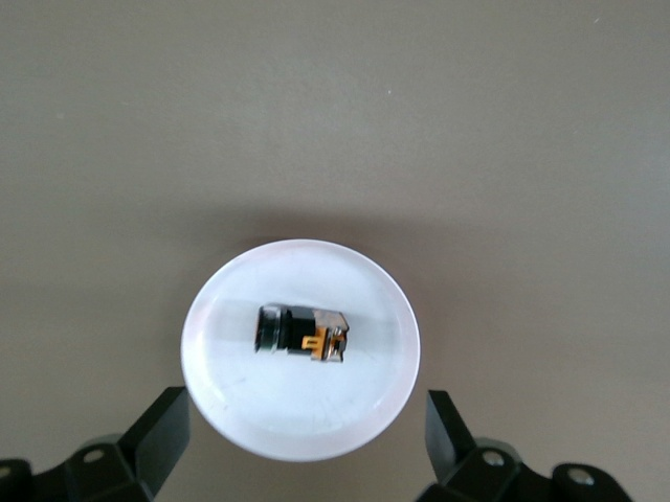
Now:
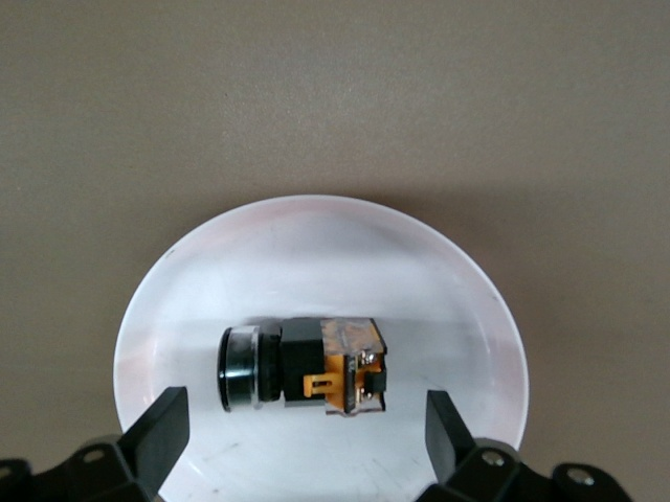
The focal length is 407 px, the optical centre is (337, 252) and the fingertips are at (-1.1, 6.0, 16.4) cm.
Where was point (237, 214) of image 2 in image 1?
[275, 244]
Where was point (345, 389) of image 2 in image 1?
[324, 347]
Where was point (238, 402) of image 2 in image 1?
[264, 347]
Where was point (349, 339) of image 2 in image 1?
[328, 321]
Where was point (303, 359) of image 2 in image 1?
[304, 328]
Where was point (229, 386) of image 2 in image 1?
[263, 338]
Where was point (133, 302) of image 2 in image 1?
[207, 284]
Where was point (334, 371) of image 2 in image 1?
[319, 336]
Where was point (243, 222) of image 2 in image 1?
[277, 248]
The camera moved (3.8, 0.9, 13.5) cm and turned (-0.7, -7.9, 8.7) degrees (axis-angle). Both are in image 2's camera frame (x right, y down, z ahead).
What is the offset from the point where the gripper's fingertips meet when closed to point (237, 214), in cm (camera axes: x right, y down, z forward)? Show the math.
In image 1: (275, 244)
Lens distortion: small
With the camera's turn undone = (275, 244) rotated by (0.7, 7.9, -8.7) degrees = (331, 244)
Disparity in x = 331 - 237 = 94 px
Pixels from centre = 331 - 337 = -6 px
Depth = (focal length × move right - pixels from centre × move ahead) / disparity = (407 × 3.8 - (-6) × 13.5) / 94 = (1546.6 - (-81)) / 94 = 1627.6 / 94 = 17.3 cm
Right of the camera = (x - centre x) × depth / focal length = (237 - 337) × 17.3 / 407 = -4.3 cm
Down from the camera = (y - centre y) × depth / focal length = (214 - 252) × 17.3 / 407 = -1.6 cm
Offset = (right, down, depth) - fingertips = (-4.3, -1.6, 17.3) - (-1.1, 6.0, 16.4) = (-3.2, -7.6, 0.9) cm
Between the fingers? no
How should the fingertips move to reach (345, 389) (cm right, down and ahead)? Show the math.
In image 1: (324, 347)
Lens distortion: small
With the camera's turn undone = (324, 347) rotated by (0.7, 7.9, -8.7) degrees = (394, 339)
Disparity in y = 339 - 389 = -50 px
Pixels from centre = 339 - 252 = 87 px
Depth = (focal length × move down - pixels from centre × move ahead) / disparity = (407 × 0.9 - 87 × 13.5) / (-50) = (366.3 - 1174.5) / (-50) = -808.2 / (-50) = 16.2 cm
Right of the camera = (x - centre x) × depth / focal length = (345 - 337) × 16.2 / 407 = 0.3 cm
Down from the camera = (y - centre y) × depth / focal length = (389 - 252) × 16.2 / 407 = 5.5 cm
Offset = (right, down, depth) - fingertips = (0.3, 5.5, 16.2) - (-1.1, 6.0, 16.4) = (1.4, -0.5, -0.2) cm
Between the fingers? yes
